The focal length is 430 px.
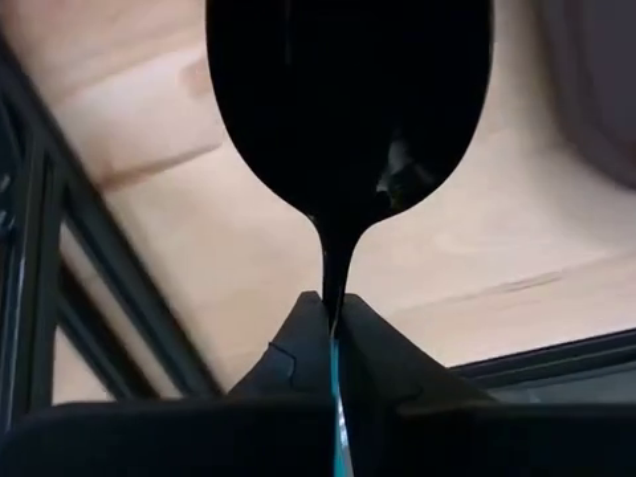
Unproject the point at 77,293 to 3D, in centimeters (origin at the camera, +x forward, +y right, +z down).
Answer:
(27.8, -16.0, 3.7)

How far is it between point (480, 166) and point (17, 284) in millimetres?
234

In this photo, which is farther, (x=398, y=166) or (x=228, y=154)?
(x=228, y=154)

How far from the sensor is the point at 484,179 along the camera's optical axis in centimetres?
22.6

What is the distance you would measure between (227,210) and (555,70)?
0.18 m

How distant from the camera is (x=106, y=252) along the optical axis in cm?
25.8

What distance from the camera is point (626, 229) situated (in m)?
0.23

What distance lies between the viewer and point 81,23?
0.21 meters

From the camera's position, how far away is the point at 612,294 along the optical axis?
0.25 m

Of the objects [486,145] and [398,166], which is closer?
[398,166]

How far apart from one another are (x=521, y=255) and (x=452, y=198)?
2.06 inches

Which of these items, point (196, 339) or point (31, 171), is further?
point (196, 339)

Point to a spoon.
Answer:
(346,126)

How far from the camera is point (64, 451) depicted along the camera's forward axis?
1.33 inches

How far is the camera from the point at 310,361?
70 mm

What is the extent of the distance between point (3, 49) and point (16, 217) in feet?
0.30

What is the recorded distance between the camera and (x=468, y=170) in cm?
22.4

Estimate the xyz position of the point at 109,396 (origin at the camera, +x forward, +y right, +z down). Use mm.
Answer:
(321, -161, 122)
